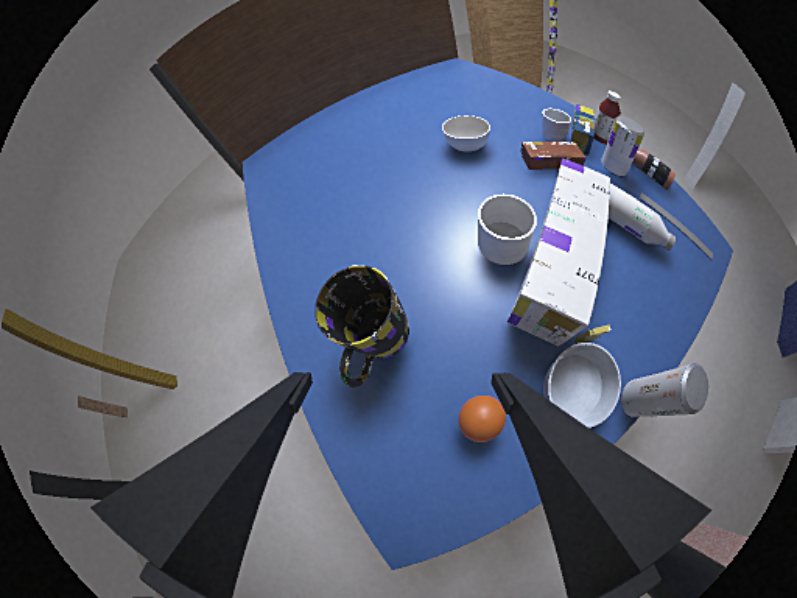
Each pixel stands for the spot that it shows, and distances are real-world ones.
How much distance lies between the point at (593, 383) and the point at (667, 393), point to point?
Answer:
approx. 12 centimetres
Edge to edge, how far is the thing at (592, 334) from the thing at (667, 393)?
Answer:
approx. 8 centimetres
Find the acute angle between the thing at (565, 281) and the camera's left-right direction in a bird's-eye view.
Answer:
approx. 59°
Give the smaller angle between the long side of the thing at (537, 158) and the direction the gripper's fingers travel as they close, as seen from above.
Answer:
approx. 2°
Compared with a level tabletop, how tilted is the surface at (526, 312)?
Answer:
approx. 90°
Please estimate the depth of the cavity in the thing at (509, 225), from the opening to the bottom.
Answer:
approx. 6 centimetres
